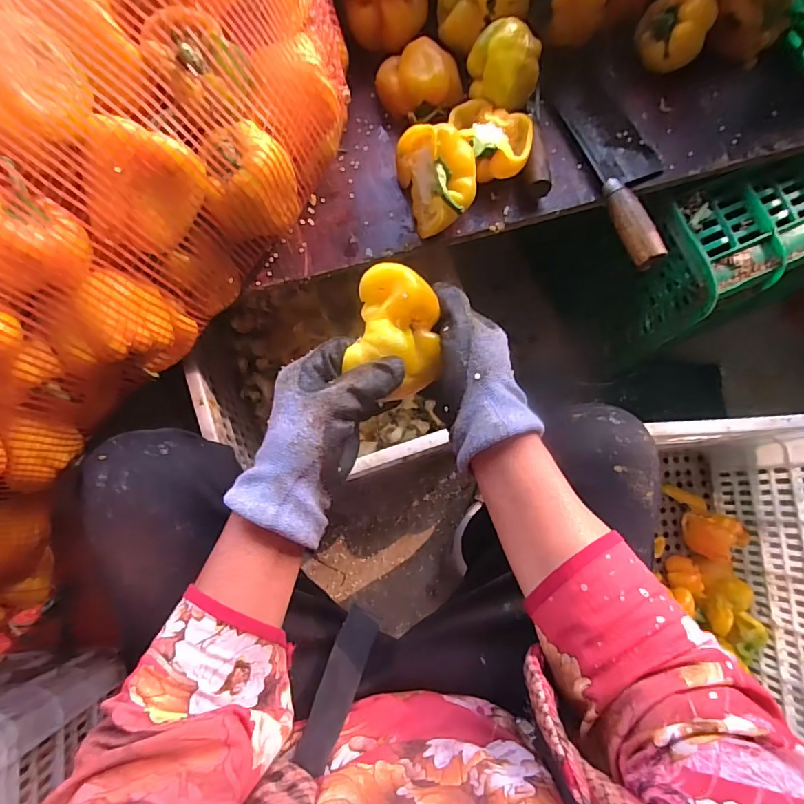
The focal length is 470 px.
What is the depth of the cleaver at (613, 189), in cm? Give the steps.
Opposite edges: (560, 87), (649, 267)
Real size: about 21.3 cm
Size in pixels = sqrt((649 - 560)^2 + (267 - 87)^2) = 201 px
Depth = focal length * real size / size in pixels = 470 * 21.3 / 201 = 49.8 cm
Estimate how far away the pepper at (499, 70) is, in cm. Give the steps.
Opposite edges: (509, 17), (509, 111)
Real size: about 9.8 cm
Size in pixels = 111 - 17 = 94 px
Depth = focal length * real size / size in pixels = 470 * 9.8 / 94 = 49.0 cm
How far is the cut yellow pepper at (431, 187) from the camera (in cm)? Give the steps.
Opposite edges: (427, 123), (427, 239)
Real size: about 11.8 cm
Size in pixels = 239 - 123 = 116 px
Depth = focal length * real size / size in pixels = 470 * 11.8 / 116 = 47.8 cm
